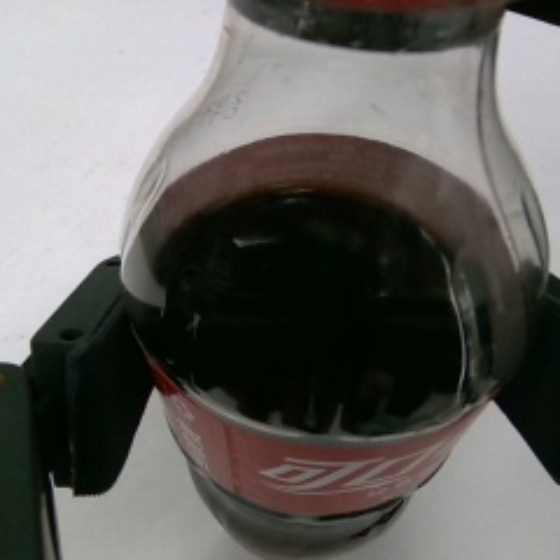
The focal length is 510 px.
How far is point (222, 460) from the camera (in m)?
0.085
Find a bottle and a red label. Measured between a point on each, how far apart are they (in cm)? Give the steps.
Bottle: pixel (334, 236), depth ≈ 6.4 cm
Red label: pixel (299, 474), depth ≈ 8.0 cm
Gap across the image ≈ 3.6 cm
Depth gap = 8.0 − 6.4 = 1.6 cm
Distance = √(gap across the image² + depth gap²) = √(3.6² + 1.6²) = 3.9 cm
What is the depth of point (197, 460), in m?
0.094
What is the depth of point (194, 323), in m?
0.071
